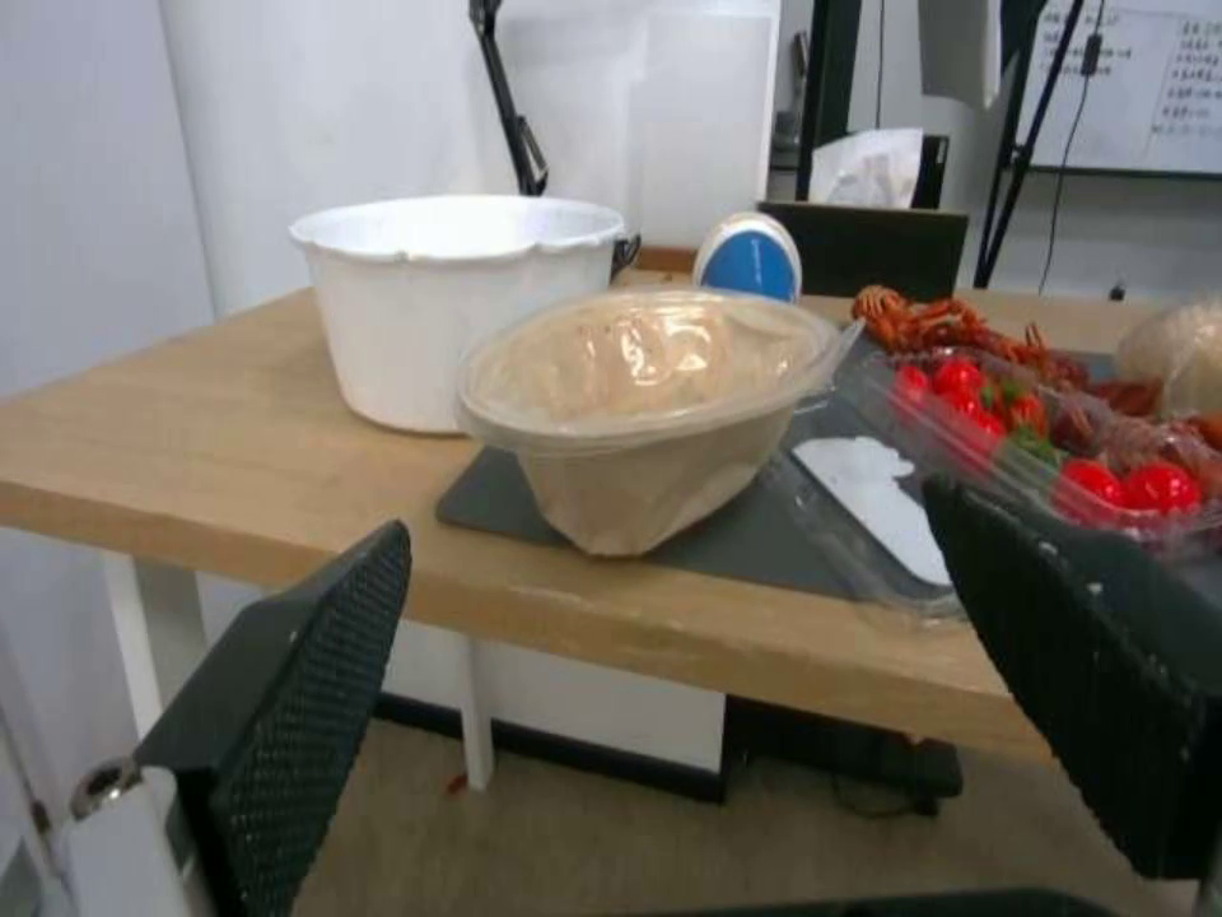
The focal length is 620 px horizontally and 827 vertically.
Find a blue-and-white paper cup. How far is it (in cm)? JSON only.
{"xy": [749, 252], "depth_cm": 47.0}
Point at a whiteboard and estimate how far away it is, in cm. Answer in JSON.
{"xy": [1152, 116], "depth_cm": 211.5}
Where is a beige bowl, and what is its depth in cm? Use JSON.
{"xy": [676, 380], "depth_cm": 36.4}
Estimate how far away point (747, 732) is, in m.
1.242
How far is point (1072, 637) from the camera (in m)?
0.081
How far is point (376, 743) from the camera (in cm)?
122.3
